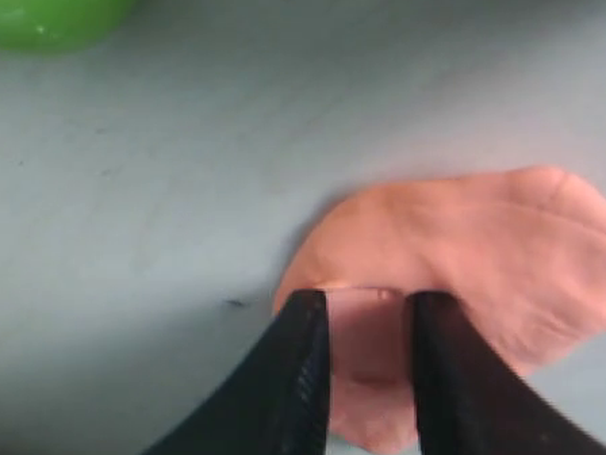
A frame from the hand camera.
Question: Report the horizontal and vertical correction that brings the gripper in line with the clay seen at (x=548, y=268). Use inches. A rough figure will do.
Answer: 1 to the right, 1 up

